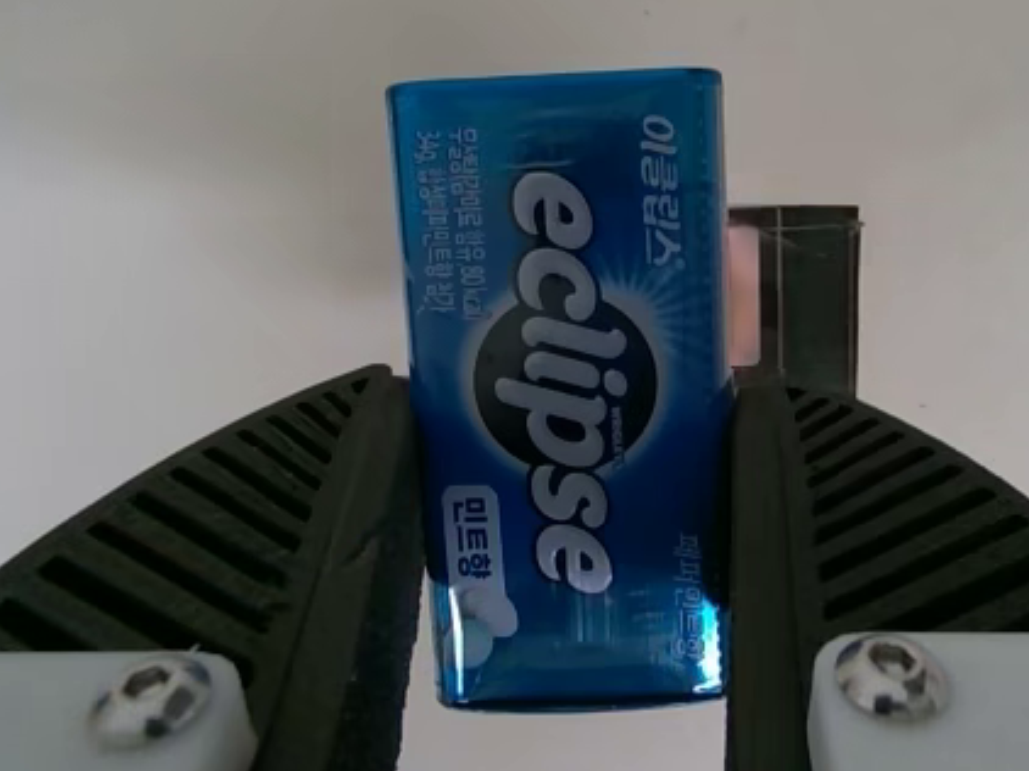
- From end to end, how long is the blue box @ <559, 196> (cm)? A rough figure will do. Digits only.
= 7
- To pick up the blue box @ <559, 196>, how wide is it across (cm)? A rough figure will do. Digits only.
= 4
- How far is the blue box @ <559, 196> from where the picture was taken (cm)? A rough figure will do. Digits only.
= 11
